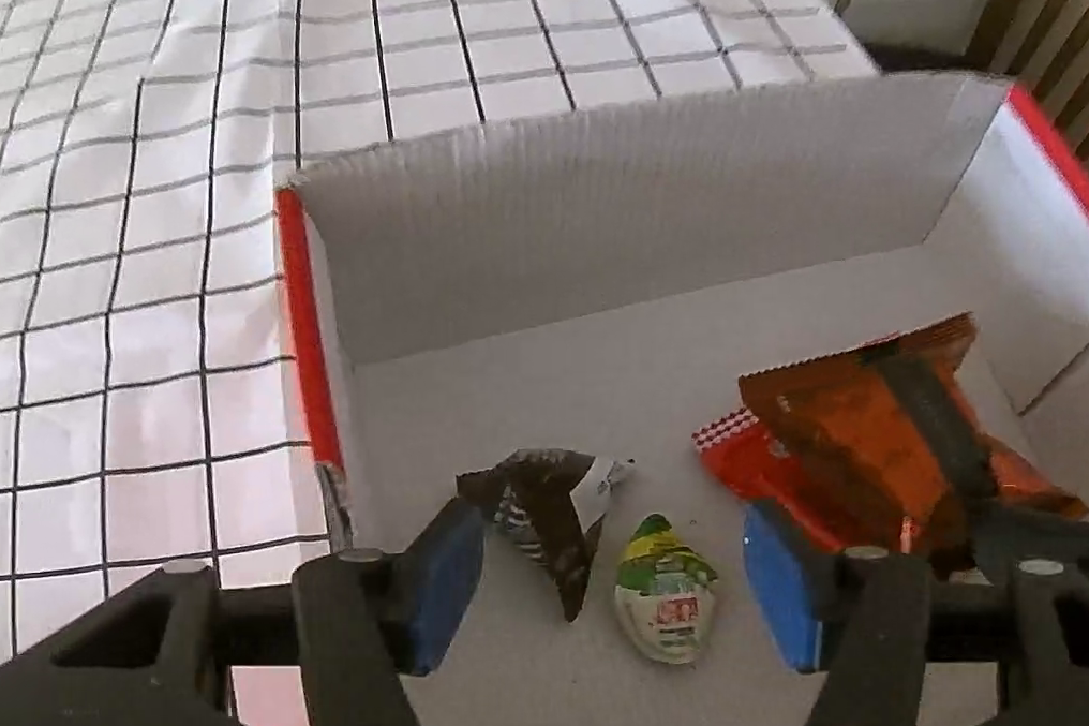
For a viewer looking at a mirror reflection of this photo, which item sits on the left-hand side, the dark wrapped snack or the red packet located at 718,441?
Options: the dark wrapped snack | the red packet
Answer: the red packet
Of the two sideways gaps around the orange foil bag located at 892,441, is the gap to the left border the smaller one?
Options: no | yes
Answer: no
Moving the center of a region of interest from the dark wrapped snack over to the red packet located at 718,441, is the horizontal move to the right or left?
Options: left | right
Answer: right
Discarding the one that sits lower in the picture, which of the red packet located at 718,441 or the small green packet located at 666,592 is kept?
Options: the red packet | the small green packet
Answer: the red packet
